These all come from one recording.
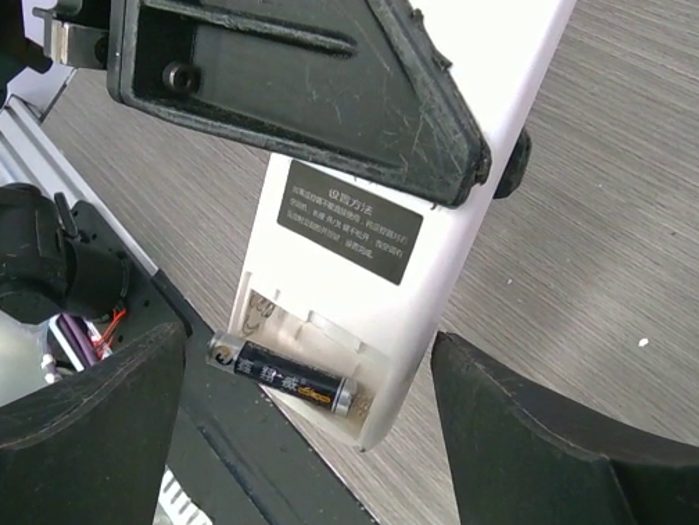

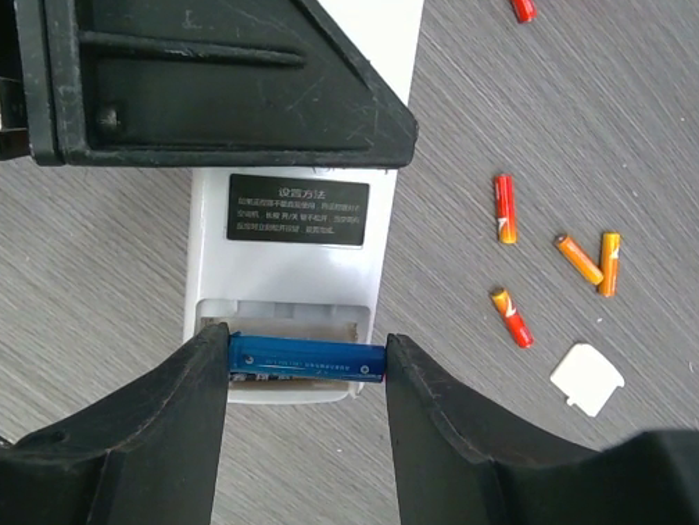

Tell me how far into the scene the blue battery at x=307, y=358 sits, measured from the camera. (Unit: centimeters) 13.9
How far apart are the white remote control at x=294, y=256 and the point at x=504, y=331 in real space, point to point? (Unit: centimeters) 25.2
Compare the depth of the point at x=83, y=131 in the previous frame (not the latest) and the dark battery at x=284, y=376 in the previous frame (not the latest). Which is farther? point at x=83, y=131 in the previous frame (not the latest)
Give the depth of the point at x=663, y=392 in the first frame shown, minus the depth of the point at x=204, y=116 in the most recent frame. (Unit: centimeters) 18.3
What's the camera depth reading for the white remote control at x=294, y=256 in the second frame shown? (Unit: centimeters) 14.5
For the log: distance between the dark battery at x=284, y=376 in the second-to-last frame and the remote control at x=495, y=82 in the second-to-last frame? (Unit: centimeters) 8.6
